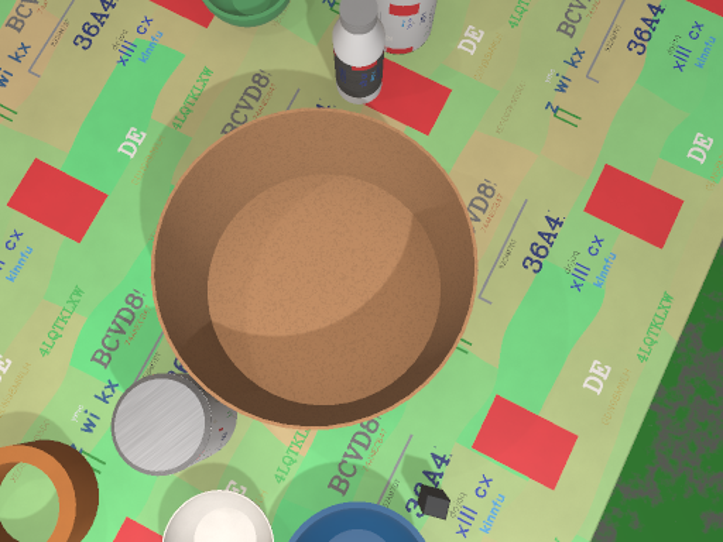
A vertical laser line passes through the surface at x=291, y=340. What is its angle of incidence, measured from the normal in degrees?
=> 0°
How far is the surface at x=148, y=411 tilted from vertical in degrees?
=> 90°
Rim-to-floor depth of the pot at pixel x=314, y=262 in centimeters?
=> 13 cm
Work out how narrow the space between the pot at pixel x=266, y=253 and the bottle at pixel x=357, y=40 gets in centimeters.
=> 6 cm
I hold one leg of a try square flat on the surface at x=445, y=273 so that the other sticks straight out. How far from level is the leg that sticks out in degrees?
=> 9°
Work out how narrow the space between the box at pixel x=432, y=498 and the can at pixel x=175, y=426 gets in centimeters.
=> 17 cm
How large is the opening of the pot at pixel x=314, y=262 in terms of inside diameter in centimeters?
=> 23 cm
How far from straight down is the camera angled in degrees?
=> 9°
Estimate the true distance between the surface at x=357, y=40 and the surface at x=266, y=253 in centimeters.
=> 20 cm
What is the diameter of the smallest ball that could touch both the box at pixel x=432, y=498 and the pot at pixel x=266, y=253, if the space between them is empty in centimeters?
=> 8 cm
